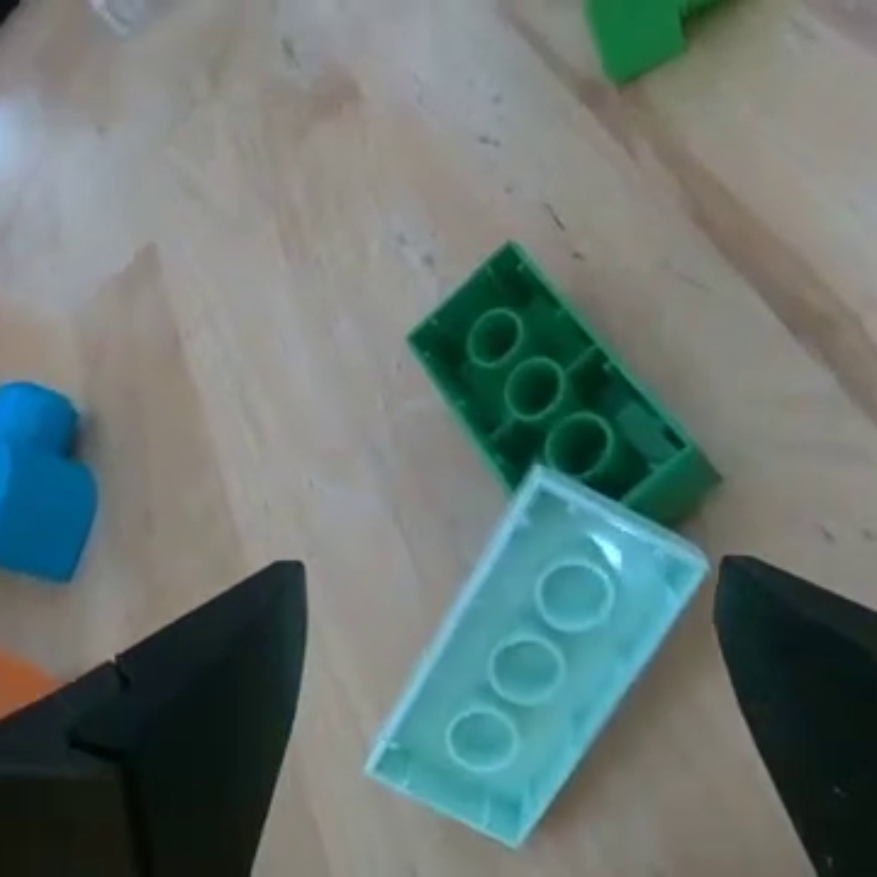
- Euclidean distance to the pale teal brick at 537,658 from fingertips: 32 mm
- vertical error from the tool axis to the dark green brick at 561,417, wrist view: up 10 mm
- sideways move to the dark green brick at 561,417: right 14 mm
- the dark green brick at 561,417 forward distance from tips along the approach axis: 45 mm
